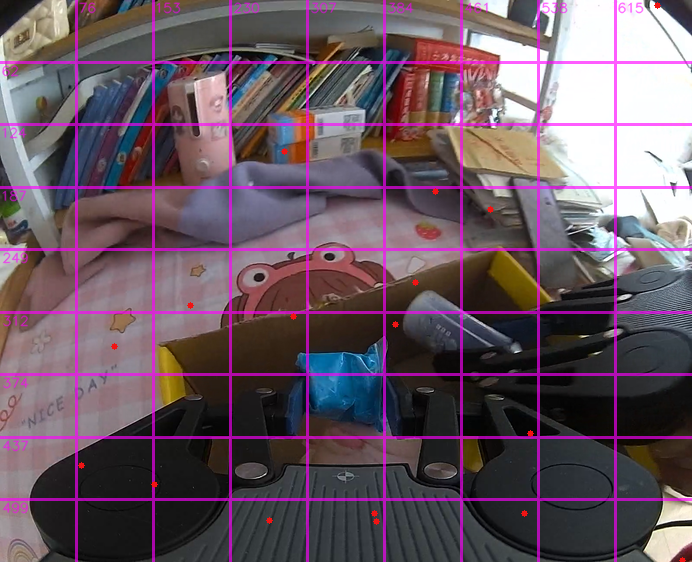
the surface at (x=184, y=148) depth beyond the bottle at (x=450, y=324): 19.2 cm.
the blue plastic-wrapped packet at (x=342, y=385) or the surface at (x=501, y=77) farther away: The surface at (x=501, y=77).
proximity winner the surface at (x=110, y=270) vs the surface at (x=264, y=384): The surface at (x=264, y=384).
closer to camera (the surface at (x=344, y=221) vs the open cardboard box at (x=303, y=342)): The open cardboard box at (x=303, y=342).
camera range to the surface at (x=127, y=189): 42.6 cm.
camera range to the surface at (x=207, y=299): 33.2 cm.
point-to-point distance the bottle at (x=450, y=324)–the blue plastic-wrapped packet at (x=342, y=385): 8.2 cm.
